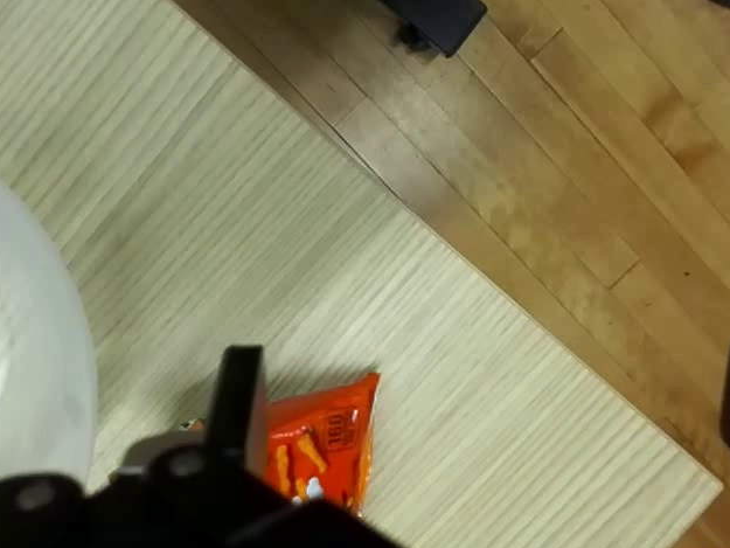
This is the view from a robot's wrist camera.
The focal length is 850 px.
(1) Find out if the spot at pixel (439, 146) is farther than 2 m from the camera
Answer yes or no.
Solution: No
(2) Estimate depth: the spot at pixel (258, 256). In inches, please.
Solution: Depth: 14 in.
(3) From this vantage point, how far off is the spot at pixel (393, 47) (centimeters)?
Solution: About 105 cm.
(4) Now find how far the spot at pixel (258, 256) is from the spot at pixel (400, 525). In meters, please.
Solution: My estimate is 0.13 m.
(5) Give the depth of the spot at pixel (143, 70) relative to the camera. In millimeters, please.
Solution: It's about 327 mm away.
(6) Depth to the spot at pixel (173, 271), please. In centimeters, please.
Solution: 34 cm from the camera.
